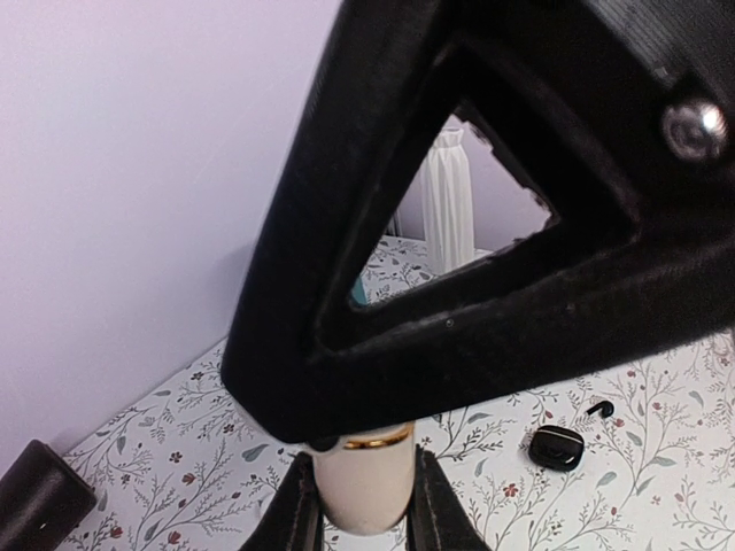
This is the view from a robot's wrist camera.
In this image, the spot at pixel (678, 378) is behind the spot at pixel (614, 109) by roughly 32 centimetres.
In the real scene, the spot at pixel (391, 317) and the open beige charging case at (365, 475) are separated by 3 centimetres, point to point.
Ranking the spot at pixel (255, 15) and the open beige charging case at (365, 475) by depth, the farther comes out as the spot at pixel (255, 15).
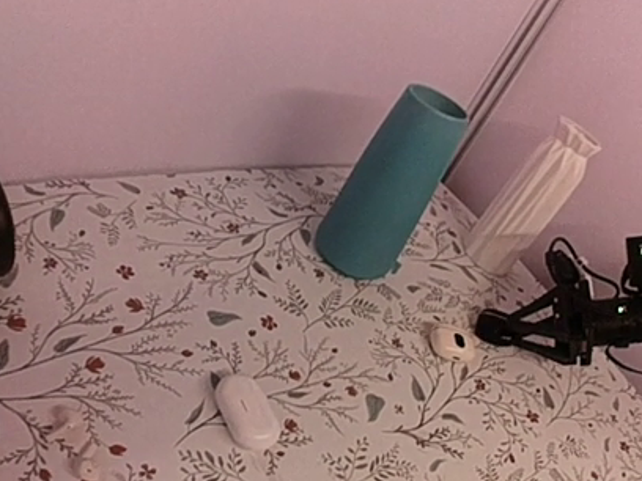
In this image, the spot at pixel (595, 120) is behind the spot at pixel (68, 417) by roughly 42 centimetres.
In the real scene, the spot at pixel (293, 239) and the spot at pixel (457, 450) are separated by 29 centimetres, point to point.
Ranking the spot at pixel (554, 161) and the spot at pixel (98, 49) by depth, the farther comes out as the spot at pixel (554, 161).
